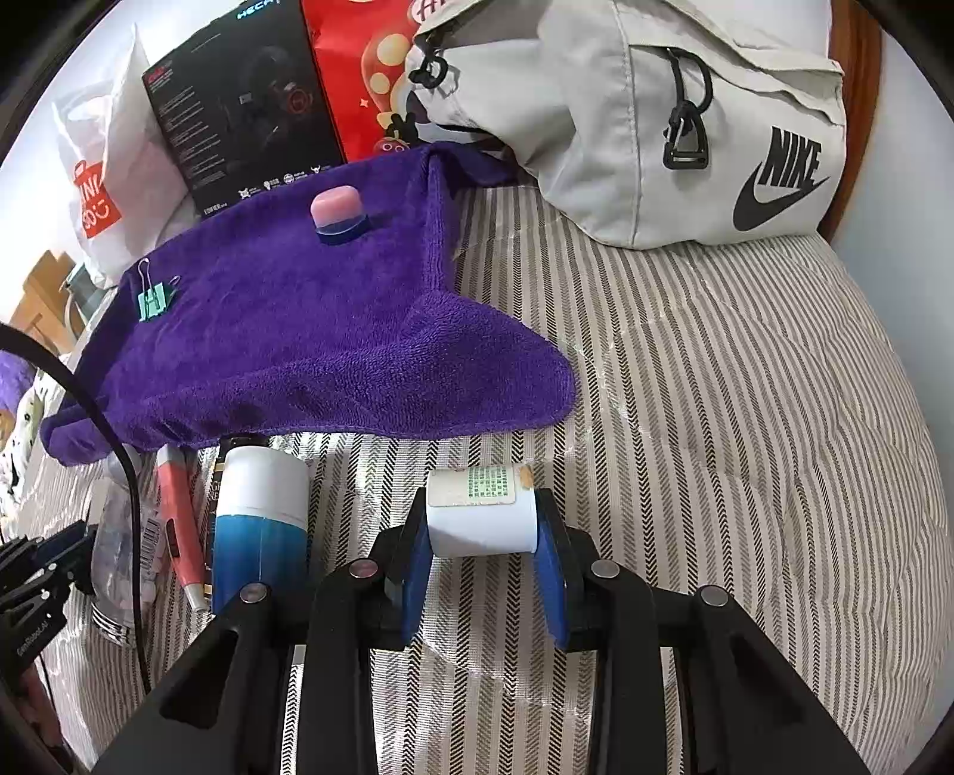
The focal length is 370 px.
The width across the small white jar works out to 0.031 m.
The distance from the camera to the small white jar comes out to 0.099 m.
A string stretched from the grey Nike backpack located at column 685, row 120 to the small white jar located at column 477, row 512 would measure 0.195 m.
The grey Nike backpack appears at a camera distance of 0.116 m.
